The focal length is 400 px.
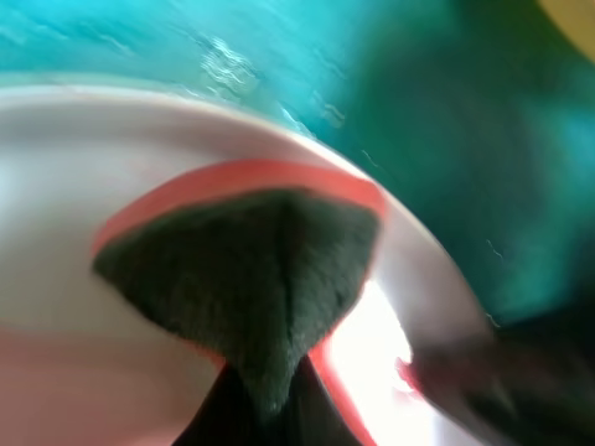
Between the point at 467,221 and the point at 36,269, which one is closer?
the point at 36,269

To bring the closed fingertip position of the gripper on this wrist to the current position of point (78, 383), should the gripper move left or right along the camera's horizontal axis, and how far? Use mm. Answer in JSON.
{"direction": "left", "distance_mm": 43}

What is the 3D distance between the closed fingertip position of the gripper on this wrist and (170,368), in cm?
2.3

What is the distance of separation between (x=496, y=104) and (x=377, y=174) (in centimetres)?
4.4

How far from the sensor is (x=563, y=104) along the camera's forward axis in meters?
0.13

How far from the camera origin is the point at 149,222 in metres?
0.09

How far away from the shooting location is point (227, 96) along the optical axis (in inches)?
3.65

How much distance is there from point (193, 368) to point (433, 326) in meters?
0.07

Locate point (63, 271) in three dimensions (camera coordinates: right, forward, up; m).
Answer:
(-0.052, 0.086, -0.011)

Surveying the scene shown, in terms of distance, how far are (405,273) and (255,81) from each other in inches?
2.50

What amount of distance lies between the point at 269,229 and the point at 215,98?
3.3 cm

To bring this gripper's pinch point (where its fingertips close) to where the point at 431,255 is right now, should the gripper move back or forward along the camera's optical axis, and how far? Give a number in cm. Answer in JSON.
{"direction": "forward", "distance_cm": 2.0}

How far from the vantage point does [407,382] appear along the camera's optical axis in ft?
0.37

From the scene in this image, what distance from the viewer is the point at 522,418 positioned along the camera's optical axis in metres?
0.09

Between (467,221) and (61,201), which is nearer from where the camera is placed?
(61,201)

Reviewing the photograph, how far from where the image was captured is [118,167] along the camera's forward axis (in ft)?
0.29

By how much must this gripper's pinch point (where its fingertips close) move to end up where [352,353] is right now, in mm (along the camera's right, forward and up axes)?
(23, 13, -1)

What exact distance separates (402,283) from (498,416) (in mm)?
38

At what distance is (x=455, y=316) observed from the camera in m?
0.12

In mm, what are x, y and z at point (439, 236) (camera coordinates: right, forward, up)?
(39, 115, -4)

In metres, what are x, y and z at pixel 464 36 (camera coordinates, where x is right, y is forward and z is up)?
(0.046, 0.114, 0.052)

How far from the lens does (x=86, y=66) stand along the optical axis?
8.3cm

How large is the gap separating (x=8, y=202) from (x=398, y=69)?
0.10 meters

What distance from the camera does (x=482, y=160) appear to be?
0.12 metres

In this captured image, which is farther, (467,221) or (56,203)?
(467,221)
